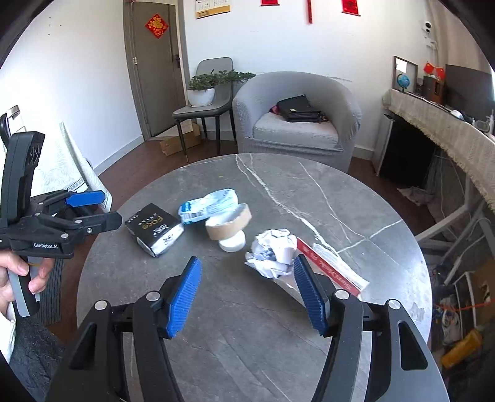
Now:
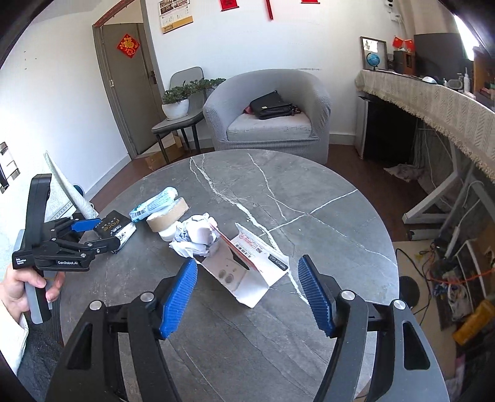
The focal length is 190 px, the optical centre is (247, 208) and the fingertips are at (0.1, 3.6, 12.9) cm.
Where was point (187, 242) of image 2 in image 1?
[271, 261]
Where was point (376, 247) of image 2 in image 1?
[417, 274]
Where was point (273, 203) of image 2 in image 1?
[336, 223]
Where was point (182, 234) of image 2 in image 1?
[265, 252]
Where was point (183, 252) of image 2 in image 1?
[266, 272]
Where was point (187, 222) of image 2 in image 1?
[268, 238]
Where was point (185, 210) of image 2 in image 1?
[249, 218]
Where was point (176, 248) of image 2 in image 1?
[258, 267]
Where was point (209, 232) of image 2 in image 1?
[293, 252]
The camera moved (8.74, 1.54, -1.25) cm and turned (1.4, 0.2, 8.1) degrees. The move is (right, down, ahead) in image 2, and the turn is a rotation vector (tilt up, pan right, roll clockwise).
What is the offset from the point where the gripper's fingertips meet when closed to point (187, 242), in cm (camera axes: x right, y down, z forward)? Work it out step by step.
Same point in image 1: (271, 261)
Lens distortion: small
Without the rotation = (271, 261) rotated by (-1.4, -0.2, -8.1) degrees = (278, 262)
Disparity in x = 278 - 187 = 91 px
Pixels from centre = 278 - 247 = 31 px
Depth = (focal length × move right - pixels from centre × move ahead) / disparity = (190 × 8.74 - 31 × (-1.25)) / 91 = (1660.6 - (-38.75)) / 91 = 1699.35 / 91 = 18.7 cm
Right of the camera ≈ -6.1 cm
Down from the camera ≈ 3.5 cm
From the fingertips = (right, down, depth) - fingertips = (-6.1, 3.5, 18.7) - (0.1, 3.6, 12.9) = (-6.2, -0.1, 5.8) cm
Between the fingers? no
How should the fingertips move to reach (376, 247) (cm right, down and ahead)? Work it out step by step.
Same point in image 1: (417, 274)
Lens distortion: too large to triangulate
Estimated depth ≈ 16.6 cm
Right of the camera ≈ 13.8 cm
Down from the camera ≈ 4.2 cm
From the fingertips = (right, down, depth) - fingertips = (13.8, 4.2, 16.6) - (0.1, 3.6, 12.9) = (13.7, 0.6, 3.7) cm
Between the fingers? no
